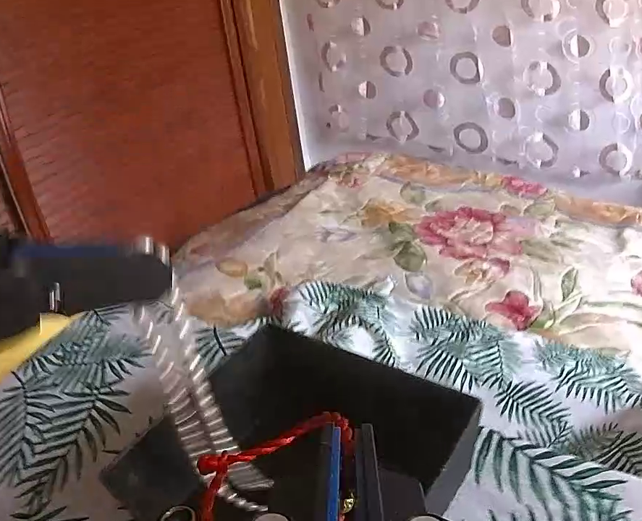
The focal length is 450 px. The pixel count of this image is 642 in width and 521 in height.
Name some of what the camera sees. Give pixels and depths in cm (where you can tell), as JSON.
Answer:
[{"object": "black open box", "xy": [349, 391], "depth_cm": 21.8}, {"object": "floral quilt", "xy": [494, 253], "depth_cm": 91.0}, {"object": "red cord bracelet", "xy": [263, 452]}, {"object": "necklace", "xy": [197, 391]}, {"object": "wooden headboard", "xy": [60, 58], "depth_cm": 76.3}]

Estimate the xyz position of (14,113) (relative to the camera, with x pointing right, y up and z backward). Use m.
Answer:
(-0.609, 0.318, -0.703)

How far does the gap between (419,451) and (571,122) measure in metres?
1.852

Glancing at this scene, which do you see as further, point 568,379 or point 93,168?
point 93,168

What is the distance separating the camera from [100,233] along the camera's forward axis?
37.22 inches

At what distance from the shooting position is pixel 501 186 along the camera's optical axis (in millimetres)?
1196

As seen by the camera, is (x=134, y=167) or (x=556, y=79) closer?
(x=134, y=167)

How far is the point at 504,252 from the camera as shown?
2.990 feet

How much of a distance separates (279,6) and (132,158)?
1.471 m

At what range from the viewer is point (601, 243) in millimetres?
901

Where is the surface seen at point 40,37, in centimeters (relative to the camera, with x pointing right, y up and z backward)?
(-57.9, 48.7, -70.8)

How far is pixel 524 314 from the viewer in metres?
0.716

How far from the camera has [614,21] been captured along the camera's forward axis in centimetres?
128.1

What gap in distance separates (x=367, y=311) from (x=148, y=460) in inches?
21.80

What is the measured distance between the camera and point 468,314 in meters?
0.735

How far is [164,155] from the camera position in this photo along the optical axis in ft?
3.502

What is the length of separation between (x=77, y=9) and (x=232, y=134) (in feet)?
1.972

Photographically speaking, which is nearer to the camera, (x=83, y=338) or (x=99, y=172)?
(x=83, y=338)
